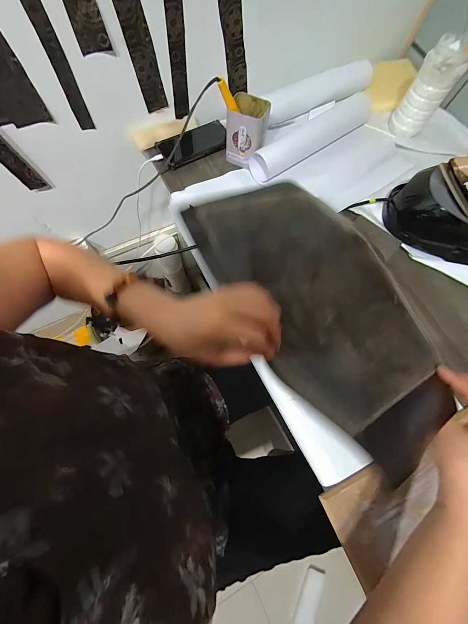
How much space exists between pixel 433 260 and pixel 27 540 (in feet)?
2.144

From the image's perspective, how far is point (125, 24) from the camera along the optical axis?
0.414 m

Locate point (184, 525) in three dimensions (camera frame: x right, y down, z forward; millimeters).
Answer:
(-44, 189, 243)

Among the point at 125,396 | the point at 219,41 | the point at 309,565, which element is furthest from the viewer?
the point at 309,565

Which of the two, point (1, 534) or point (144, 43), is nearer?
point (1, 534)

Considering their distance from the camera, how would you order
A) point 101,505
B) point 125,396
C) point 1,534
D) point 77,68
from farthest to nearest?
point 77,68 → point 125,396 → point 101,505 → point 1,534

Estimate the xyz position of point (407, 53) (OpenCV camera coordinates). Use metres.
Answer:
(0.469, -0.702, 0.689)

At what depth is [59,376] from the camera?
227mm

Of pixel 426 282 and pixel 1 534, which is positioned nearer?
pixel 1 534

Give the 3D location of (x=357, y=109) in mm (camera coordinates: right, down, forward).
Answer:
(268, -442, 559)

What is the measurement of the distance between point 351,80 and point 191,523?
2.814ft

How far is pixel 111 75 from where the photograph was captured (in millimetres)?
463

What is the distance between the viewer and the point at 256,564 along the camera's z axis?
0.461 meters

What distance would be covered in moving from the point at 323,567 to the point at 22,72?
151.2cm

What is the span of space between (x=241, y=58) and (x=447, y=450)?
2.472 ft

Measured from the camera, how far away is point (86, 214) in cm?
66.6

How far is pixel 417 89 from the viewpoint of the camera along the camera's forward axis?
54.0 cm

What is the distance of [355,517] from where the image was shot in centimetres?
37.5

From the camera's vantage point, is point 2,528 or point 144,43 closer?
point 2,528

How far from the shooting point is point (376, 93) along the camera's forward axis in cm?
68.1

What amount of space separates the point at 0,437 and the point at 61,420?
0.039 meters

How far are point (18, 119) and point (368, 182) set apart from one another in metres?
0.687

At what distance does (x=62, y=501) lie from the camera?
0.168 meters
